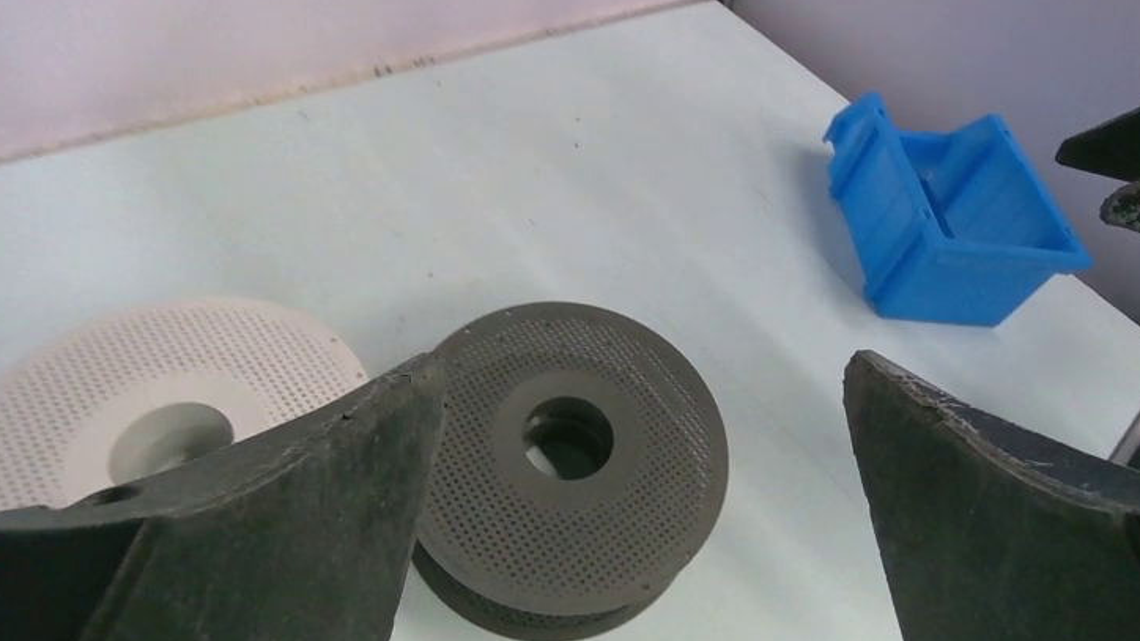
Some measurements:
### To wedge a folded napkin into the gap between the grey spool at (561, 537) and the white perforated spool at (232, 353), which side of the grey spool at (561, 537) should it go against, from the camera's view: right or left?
left

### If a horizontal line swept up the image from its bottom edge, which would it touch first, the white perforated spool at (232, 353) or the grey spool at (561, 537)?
the grey spool

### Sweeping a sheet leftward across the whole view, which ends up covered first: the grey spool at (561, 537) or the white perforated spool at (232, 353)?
the grey spool

